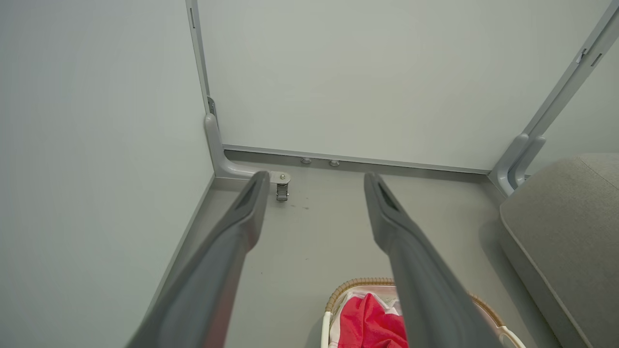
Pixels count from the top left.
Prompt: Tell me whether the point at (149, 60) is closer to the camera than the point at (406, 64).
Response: yes

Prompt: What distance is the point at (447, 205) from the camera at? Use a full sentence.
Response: The range from the camera to the point at (447, 205) is 774 millimeters.

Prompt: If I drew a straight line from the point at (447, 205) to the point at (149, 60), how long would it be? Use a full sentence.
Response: The segment joining the point at (447, 205) and the point at (149, 60) has a length of 863 millimeters.

